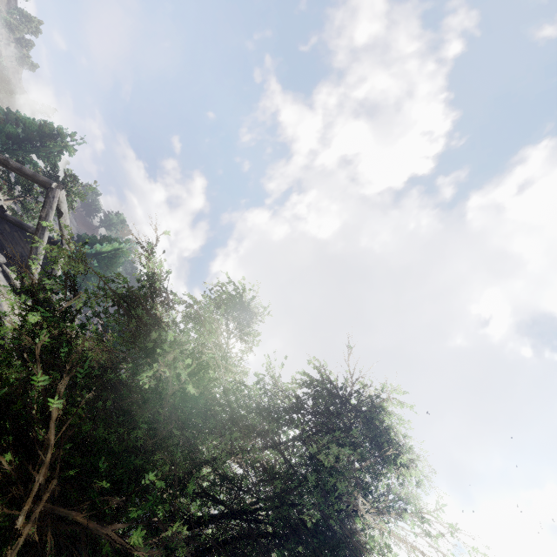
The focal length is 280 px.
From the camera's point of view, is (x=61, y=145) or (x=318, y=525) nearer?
(x=318, y=525)

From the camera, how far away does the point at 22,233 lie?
14.8 m

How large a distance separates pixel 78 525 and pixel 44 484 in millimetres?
235

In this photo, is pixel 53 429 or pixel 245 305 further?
pixel 245 305

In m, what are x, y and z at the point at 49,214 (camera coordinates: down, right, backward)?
(-2.63, -9.44, -11.47)

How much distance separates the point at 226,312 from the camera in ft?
16.8

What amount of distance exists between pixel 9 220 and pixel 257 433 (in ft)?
60.1

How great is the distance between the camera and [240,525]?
11.0 ft

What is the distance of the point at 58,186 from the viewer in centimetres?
1228

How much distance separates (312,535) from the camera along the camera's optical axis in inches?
105

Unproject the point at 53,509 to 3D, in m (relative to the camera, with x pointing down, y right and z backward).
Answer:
(0.89, -0.86, -1.07)

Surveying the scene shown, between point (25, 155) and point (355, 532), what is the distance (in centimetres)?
3500

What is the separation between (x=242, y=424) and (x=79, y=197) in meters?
24.7

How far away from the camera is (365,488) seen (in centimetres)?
340

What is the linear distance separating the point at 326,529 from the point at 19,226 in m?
19.3

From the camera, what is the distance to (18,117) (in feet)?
77.7

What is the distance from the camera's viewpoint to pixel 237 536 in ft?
10.7

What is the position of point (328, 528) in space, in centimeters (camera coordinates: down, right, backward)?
(239, 48, -266)

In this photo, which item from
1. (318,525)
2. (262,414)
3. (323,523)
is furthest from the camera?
(262,414)

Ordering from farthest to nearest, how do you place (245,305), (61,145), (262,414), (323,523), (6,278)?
(61,145), (6,278), (245,305), (262,414), (323,523)

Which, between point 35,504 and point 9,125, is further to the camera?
point 9,125

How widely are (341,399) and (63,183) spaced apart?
25469mm

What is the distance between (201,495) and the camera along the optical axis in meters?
3.14
